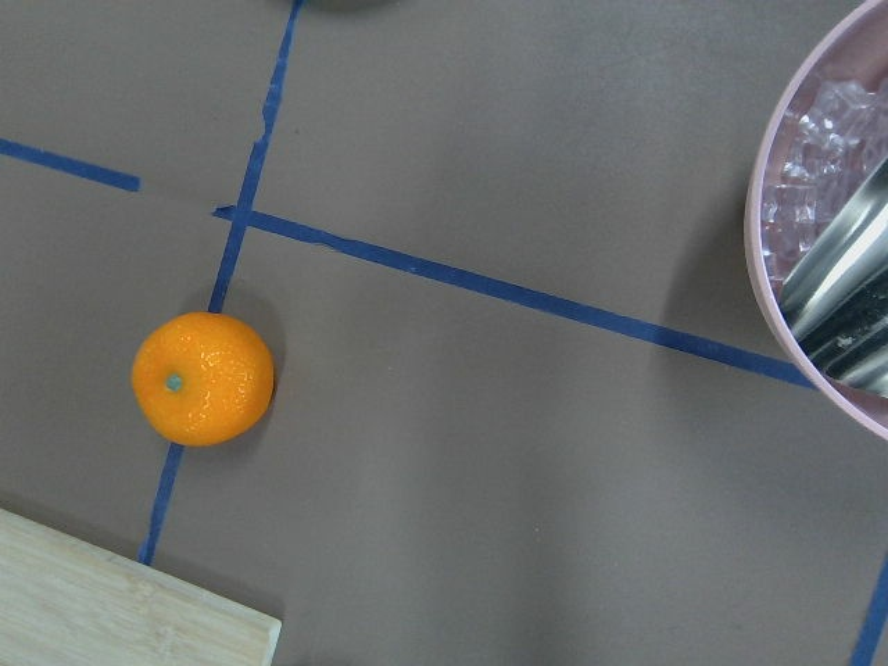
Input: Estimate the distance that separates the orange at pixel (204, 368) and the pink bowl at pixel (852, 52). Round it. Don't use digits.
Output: thirteen inches
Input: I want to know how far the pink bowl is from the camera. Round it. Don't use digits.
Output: eleven inches
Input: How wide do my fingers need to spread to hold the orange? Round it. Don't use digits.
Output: three inches
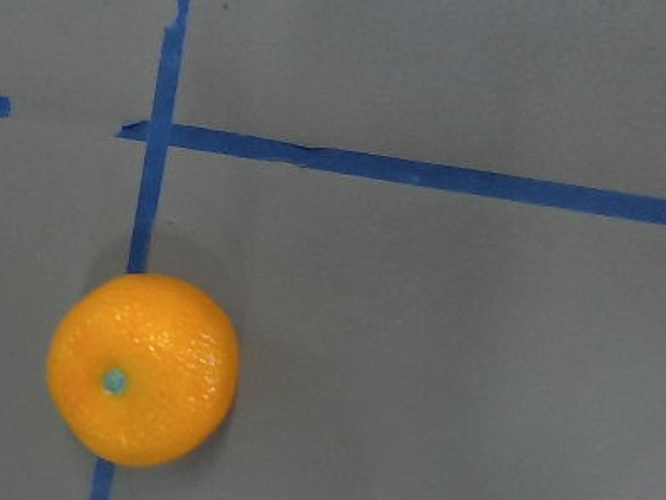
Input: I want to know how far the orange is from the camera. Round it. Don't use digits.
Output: eleven inches
